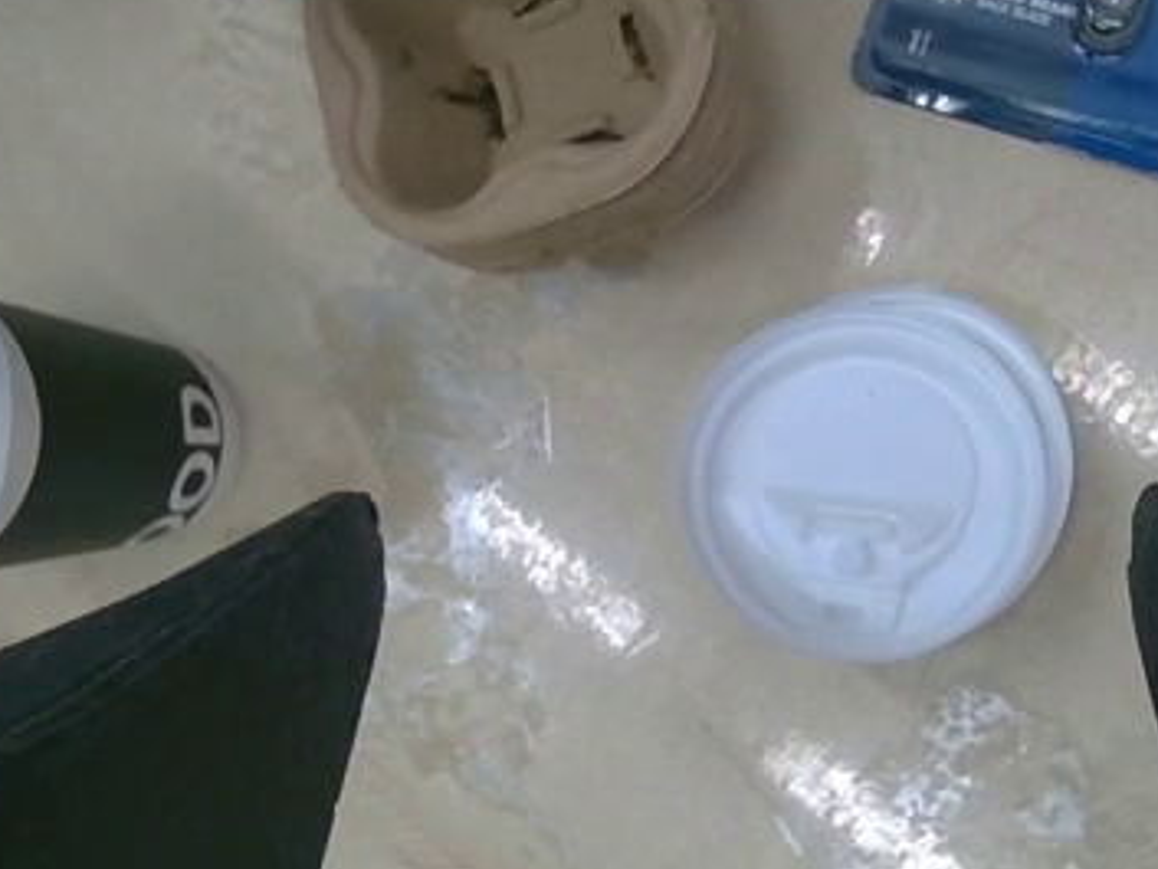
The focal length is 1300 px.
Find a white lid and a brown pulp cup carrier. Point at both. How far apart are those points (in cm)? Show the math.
White lid: pixel (874, 477), depth ≈ 33.5 cm
Brown pulp cup carrier: pixel (536, 100), depth ≈ 35.6 cm
Difference across the image ≈ 13.7 cm
Depth difference = 35.6 - 33.5 = 2.1 cm
Distance = √(difference across the image² + depth difference²) = √(13.7² + 2.1²) = 13.9 cm
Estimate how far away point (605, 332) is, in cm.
38.5
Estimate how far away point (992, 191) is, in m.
0.356
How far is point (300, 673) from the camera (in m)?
0.122
